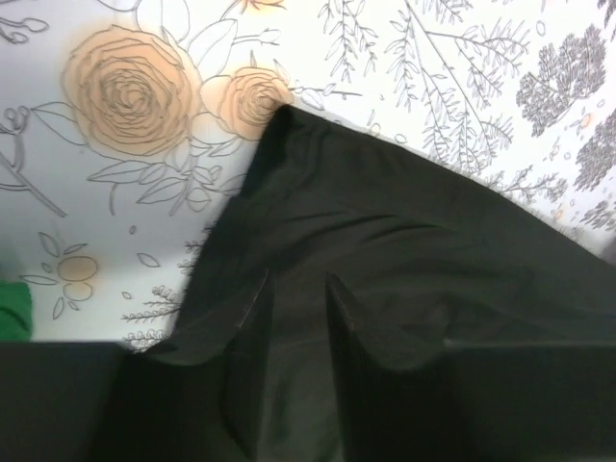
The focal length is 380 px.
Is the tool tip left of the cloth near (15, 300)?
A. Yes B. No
B.
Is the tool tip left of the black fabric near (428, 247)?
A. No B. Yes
B.
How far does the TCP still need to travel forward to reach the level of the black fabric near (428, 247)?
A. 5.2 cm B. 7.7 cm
A.
